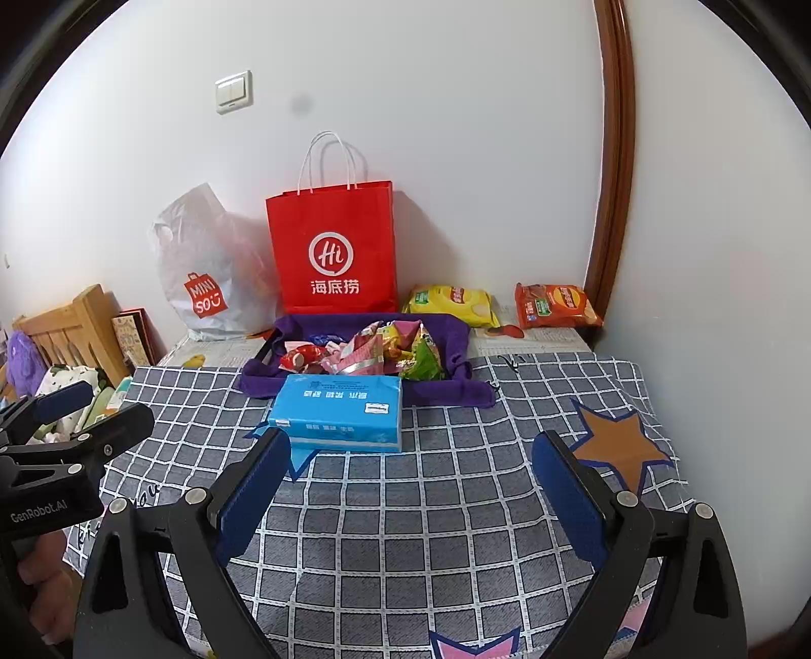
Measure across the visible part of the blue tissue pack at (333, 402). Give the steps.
Physical size: about 9.3 cm
Opposite edges: (333, 450), (334, 375)
Size in the image = sqrt((334 - 333)^2 + (450 - 375)^2) = 75 px
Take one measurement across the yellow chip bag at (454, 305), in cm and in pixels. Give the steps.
Physical size: about 16.5 cm
Opposite edges: (409, 300), (492, 310)
Size in the image = sqrt((492 - 409)^2 + (310 - 300)^2) = 84 px
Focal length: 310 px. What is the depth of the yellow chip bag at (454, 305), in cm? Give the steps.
Distance from the camera = focal length * physical size / size in the image = 310 * 16.5 / 84 = 60.9 cm
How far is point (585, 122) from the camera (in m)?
0.454
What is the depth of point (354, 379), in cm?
38.5
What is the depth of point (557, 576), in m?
0.210
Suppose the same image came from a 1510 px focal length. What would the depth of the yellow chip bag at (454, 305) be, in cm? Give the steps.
Distance from the camera = focal length * physical size / size in the image = 1510 * 16.5 / 84 = 296.6 cm
